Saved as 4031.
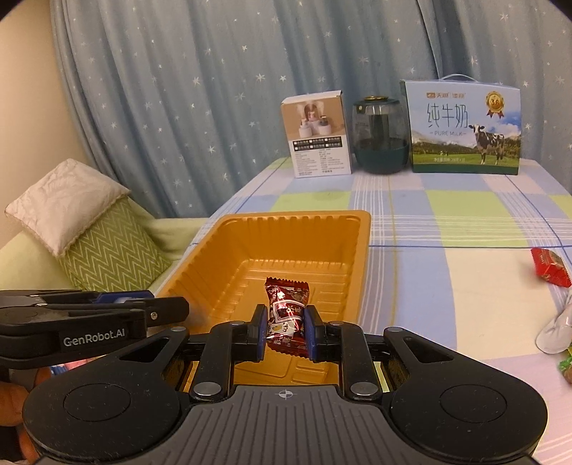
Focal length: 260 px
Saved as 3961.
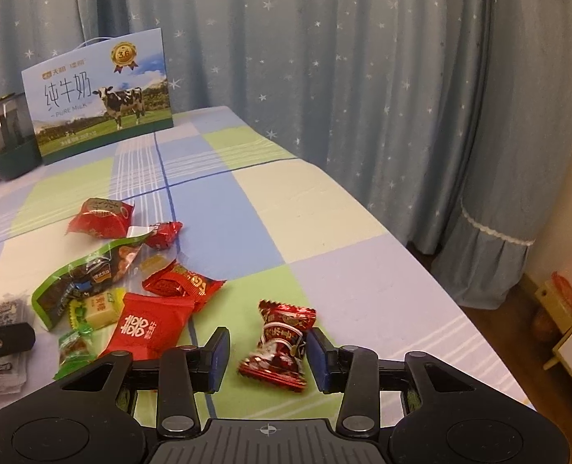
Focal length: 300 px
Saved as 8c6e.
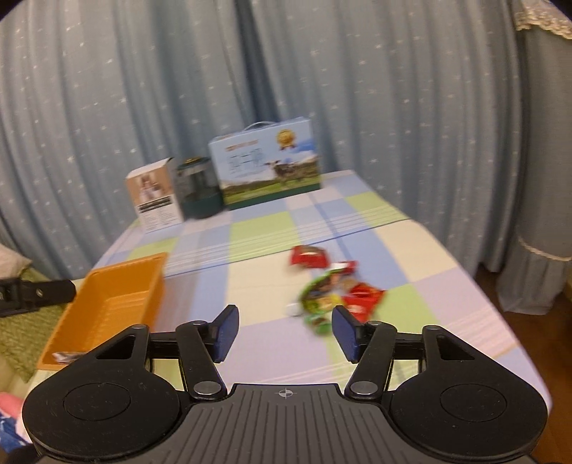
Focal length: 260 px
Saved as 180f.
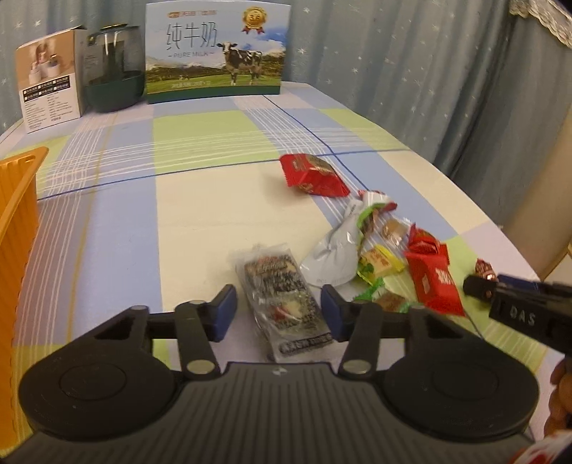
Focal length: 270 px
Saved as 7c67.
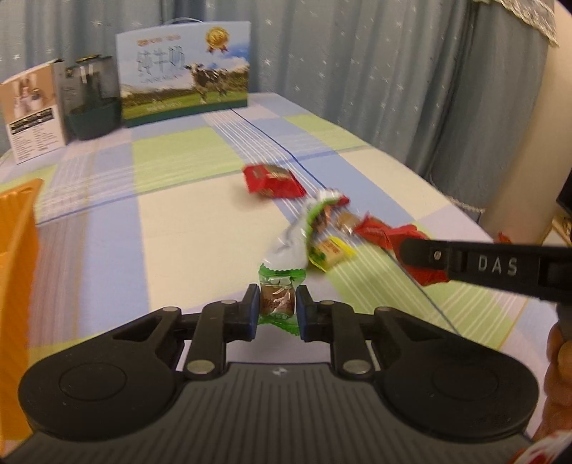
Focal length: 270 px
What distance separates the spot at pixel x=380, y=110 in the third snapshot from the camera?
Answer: ~821mm
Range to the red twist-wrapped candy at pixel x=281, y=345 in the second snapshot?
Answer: ~142mm
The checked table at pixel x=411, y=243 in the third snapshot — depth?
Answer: ~463mm
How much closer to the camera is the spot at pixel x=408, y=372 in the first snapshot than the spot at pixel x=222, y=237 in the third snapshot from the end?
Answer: 562mm
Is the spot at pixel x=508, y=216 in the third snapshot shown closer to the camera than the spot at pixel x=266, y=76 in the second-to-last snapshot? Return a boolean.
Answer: False
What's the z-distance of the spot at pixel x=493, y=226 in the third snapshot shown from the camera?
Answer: ~1130mm
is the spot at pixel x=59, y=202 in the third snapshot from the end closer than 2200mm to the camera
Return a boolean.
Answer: True
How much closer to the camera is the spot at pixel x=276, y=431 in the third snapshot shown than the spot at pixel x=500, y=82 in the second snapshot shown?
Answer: 725mm
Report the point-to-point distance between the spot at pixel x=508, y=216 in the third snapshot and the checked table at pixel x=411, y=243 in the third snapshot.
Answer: ~1097mm
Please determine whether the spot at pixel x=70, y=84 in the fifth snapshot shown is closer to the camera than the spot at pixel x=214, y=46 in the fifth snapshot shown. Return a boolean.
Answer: True
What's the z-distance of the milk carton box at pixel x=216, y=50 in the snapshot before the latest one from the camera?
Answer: ~409mm
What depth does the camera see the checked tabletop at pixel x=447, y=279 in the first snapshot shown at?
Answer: ~280mm
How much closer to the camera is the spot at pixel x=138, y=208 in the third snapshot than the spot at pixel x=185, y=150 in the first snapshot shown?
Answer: 294mm
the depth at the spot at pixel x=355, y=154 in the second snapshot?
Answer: ~1066mm
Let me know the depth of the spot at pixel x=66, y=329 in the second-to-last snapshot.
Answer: ~127mm
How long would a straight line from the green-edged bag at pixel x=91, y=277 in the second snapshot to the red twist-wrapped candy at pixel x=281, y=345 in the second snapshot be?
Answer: ~145mm
